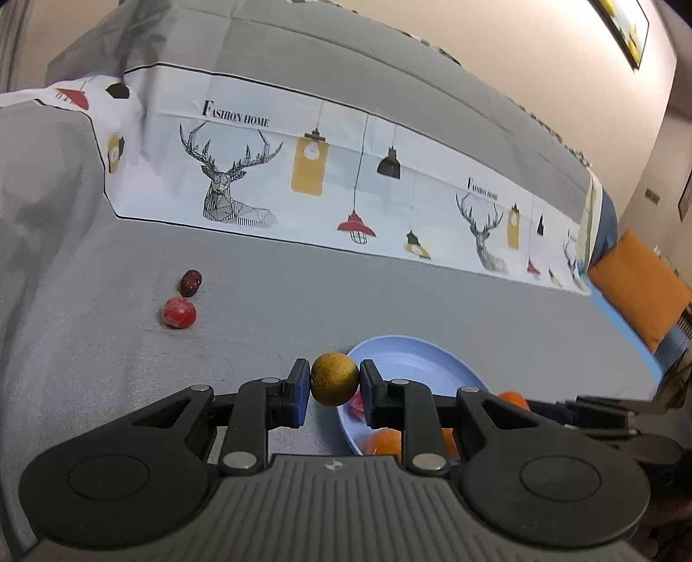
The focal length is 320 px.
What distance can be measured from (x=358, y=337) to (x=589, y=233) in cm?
135.2

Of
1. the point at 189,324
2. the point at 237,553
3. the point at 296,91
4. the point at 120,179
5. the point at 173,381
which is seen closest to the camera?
the point at 237,553

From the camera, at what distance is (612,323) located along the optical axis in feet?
2.941

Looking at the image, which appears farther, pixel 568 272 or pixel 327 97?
pixel 568 272

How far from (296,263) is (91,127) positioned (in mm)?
349

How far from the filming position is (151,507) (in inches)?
1.59

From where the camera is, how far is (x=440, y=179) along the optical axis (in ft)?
2.285

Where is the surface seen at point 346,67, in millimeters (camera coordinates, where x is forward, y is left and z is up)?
(538, -17, 448)

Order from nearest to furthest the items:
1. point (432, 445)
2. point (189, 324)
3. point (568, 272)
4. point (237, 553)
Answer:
point (237, 553) → point (432, 445) → point (189, 324) → point (568, 272)

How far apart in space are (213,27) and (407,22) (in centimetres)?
53.3

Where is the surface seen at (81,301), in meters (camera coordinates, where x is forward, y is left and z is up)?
(0.251, 0.261, -0.012)

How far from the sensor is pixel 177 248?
1.258ft

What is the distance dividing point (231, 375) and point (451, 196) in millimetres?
653

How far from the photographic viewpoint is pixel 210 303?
0.334m

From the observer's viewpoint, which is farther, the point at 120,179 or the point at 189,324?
the point at 120,179

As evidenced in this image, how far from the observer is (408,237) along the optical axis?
2.157 feet

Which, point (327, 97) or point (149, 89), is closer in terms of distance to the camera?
point (149, 89)

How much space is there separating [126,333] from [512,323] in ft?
2.052

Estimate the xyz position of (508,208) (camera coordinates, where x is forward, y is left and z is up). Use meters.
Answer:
(0.817, -0.494, 0.235)

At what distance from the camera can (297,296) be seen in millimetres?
403

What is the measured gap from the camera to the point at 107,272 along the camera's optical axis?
29.7 cm

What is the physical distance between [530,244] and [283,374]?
0.913 meters

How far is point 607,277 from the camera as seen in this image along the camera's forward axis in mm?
1138
